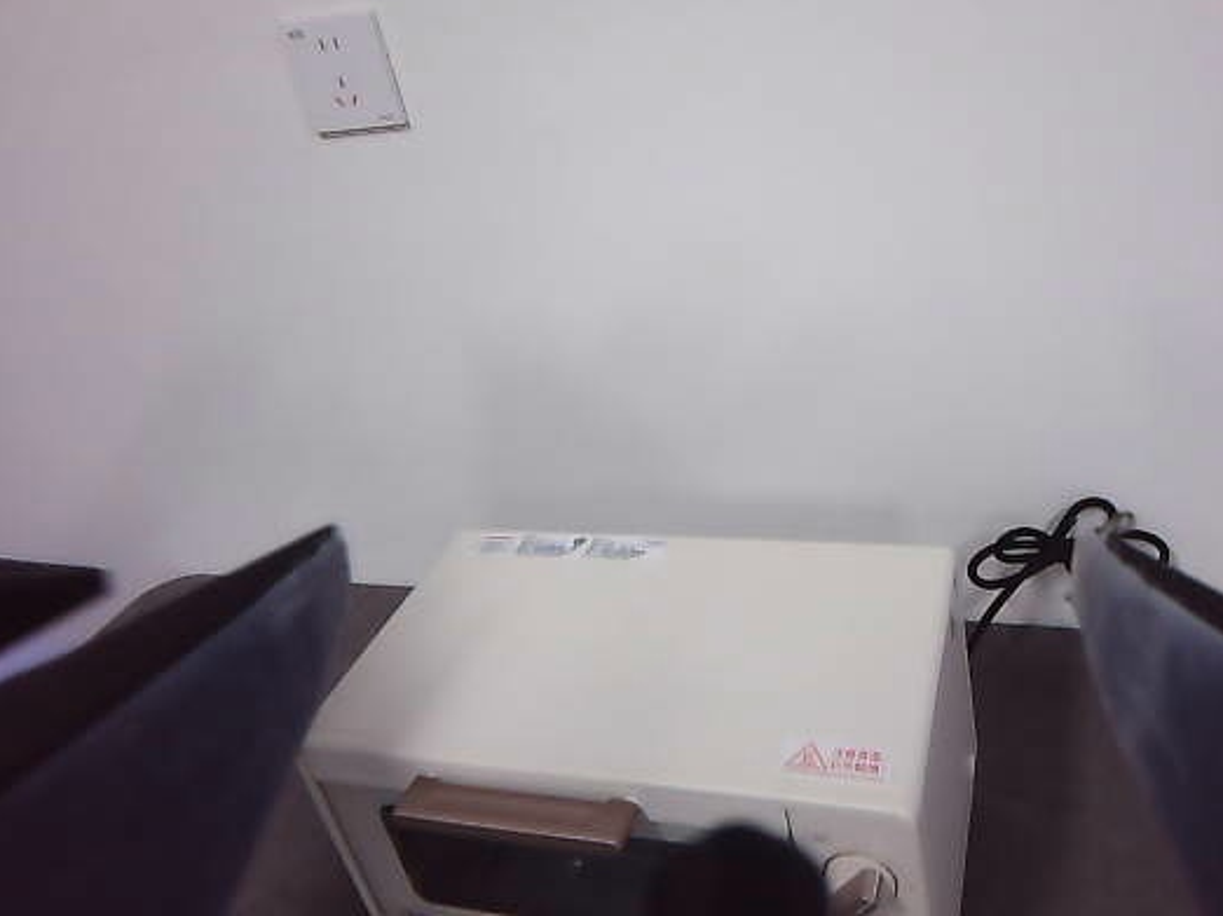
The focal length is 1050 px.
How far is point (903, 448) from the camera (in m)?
0.826
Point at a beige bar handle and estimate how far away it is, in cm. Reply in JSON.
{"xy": [509, 816], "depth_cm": 54.1}
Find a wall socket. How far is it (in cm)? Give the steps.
Location: (338, 55)
Edges: (327, 17), (360, 132)
Span in the image = √((360 − 327)² + (132 − 17)²) = 120 px
True span ≈ 8.4 cm
Distance from the camera = focal length × true span ÷ span in the image = 1050 × 8.4 ÷ 120 = 73.5 cm
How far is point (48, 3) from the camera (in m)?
0.822
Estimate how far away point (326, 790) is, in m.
0.607
